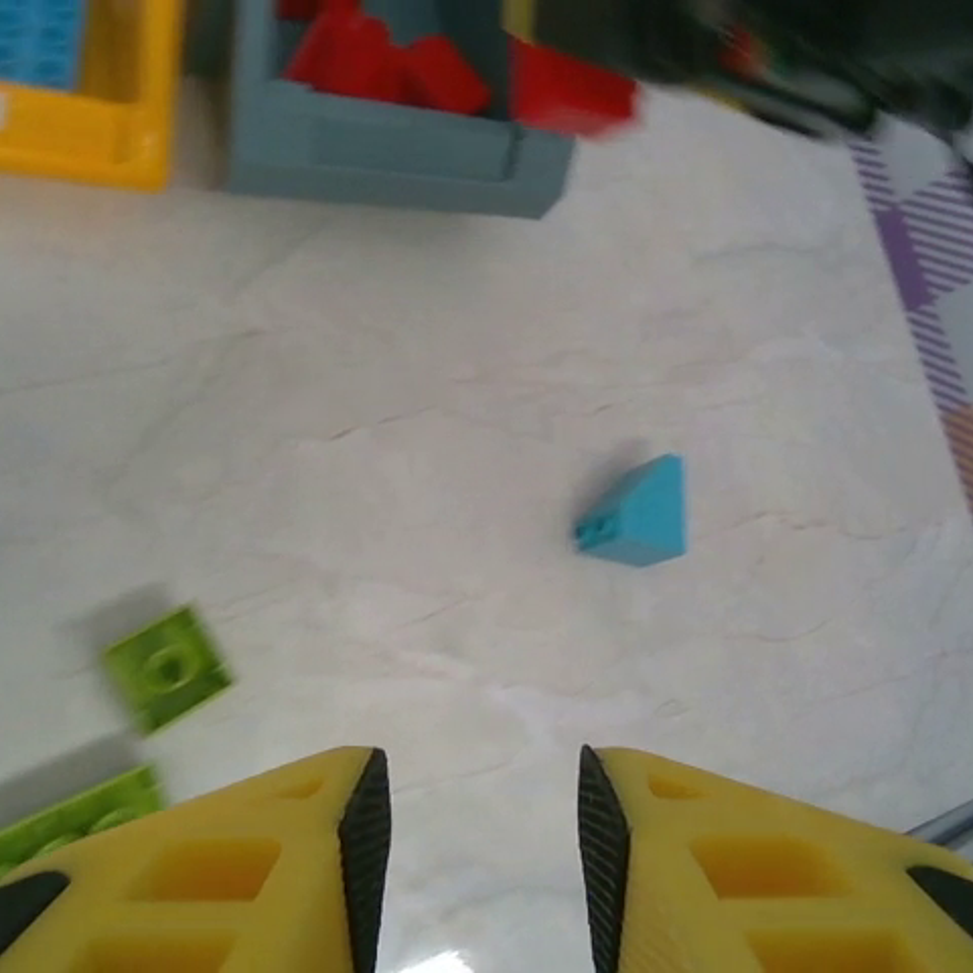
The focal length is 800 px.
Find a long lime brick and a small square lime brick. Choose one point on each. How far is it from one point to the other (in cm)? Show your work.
Long lime brick: at (35, 836), depth ≈ 22.6 cm
Small square lime brick: at (169, 665), depth ≈ 25.6 cm
Offset across the image ≈ 5.1 cm
Depth offset = 25.6 - 22.6 = 3.0 cm
Straight-line distance = √(offset across the image² + depth offset²) = √(5.1² + 3.0²) = 5.9 cm
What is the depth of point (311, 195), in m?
0.316
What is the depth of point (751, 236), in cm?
50.7
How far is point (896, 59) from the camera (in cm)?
15.2
